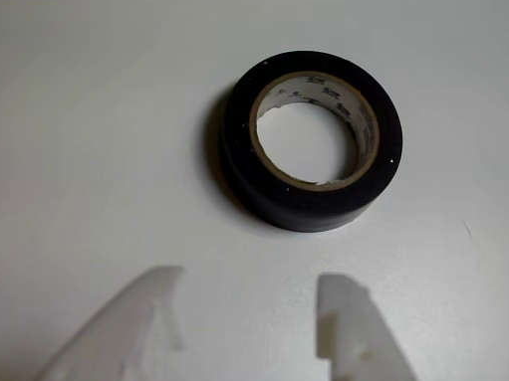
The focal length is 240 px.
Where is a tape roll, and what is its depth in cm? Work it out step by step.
Position in the image: (306, 203)
Endpoints: (221, 124), (400, 160)
Apparent size = √((400 − 221)² + (160 − 124)²) = 183 px
Actual size ≈ 9.3 cm
Distance = focal length × actual size / apparent size = 240 × 9.3 / 183 = 12.2 cm
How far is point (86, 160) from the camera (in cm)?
13.3
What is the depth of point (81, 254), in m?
0.124
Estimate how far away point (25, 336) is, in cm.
11.5
